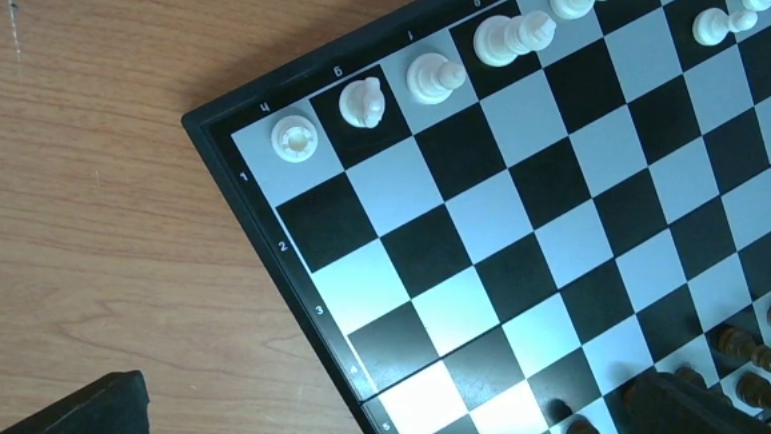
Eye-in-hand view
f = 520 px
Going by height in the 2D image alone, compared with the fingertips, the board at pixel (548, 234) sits higher.
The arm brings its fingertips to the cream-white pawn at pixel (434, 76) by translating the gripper 2 cm to the right, 4 cm up and 12 cm forward.
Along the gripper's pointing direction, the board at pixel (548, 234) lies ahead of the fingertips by 14 cm.
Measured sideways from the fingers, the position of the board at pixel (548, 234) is 7 cm to the right.
